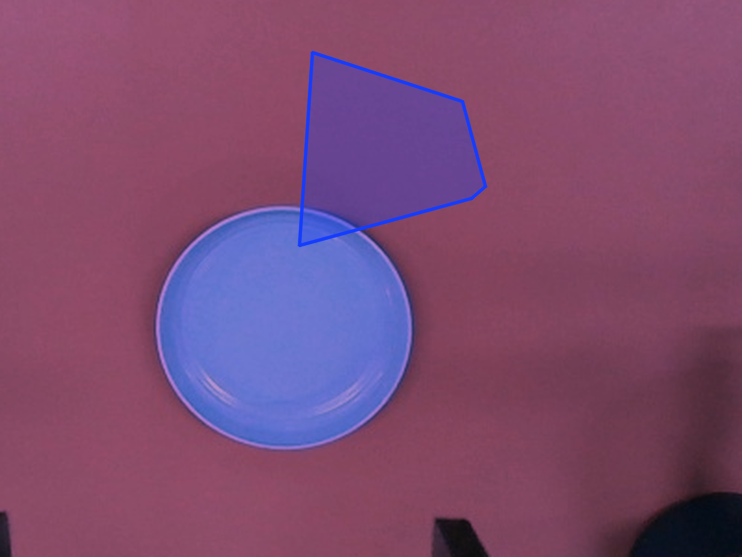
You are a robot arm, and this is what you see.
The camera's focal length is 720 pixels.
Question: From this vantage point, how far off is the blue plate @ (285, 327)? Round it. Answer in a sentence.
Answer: The distance from the camera to the blue plate @ (285, 327) is 0.58 m.

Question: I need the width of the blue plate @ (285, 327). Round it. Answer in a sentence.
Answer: Measured across, the blue plate @ (285, 327) comes to 0.20 m.

